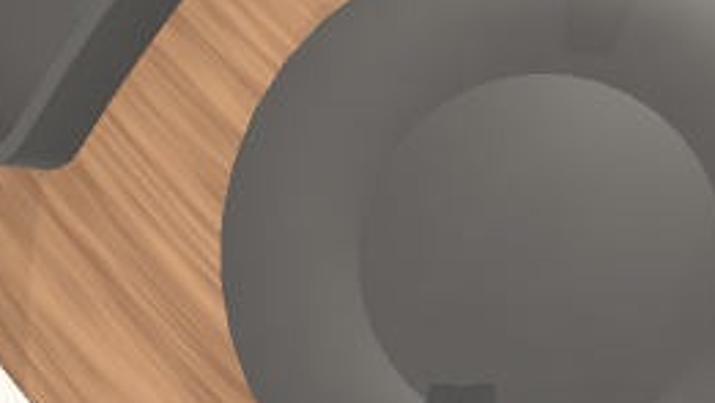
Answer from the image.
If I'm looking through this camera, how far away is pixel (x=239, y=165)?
251mm
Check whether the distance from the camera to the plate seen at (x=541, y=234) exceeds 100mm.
yes
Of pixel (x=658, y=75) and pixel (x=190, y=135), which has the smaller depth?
pixel (x=658, y=75)
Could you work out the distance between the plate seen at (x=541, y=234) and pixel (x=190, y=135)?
147mm
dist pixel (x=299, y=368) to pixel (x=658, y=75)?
176mm
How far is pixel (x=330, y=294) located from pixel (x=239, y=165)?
59mm
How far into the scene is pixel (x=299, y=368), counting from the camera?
248mm
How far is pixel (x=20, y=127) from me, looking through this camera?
242mm
